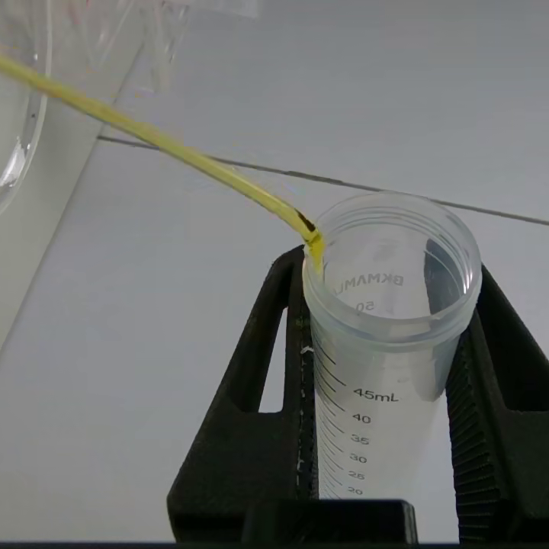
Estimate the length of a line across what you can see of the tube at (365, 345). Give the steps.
Real size ≈ 3.9 cm
Edge pixels: (314, 345), (457, 345)
Apparent size = 457 − 314 = 143 px
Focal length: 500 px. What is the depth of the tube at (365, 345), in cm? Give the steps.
Distance from the camera = focal length × real size ÷ apparent size = 500 × 3.9 ÷ 143 = 13.6 cm
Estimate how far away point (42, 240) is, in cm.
32.7
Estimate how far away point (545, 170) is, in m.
0.44
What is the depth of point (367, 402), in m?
0.14
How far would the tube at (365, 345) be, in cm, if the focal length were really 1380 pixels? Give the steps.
Distance from the camera = focal length × real size ÷ apparent size = 1380 × 3.9 ÷ 143 = 37.6 cm
